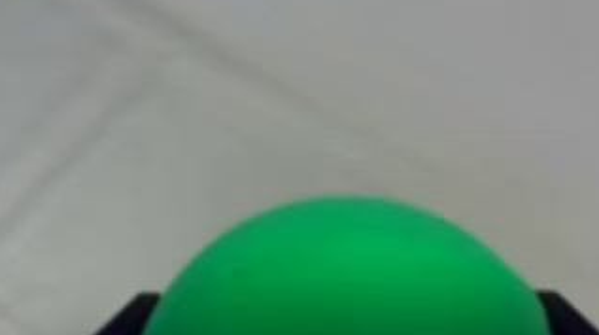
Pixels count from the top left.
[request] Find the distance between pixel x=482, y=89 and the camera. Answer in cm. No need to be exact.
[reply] 44 centimeters
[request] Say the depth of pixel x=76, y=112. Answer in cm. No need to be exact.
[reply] 45 centimeters
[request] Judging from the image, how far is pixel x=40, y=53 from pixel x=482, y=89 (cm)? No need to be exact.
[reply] 29 centimeters
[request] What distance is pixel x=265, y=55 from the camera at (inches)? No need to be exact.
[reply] 19 inches
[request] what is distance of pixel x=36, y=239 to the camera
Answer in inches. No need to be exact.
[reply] 16 inches
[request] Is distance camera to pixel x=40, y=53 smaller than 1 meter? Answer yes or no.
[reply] yes
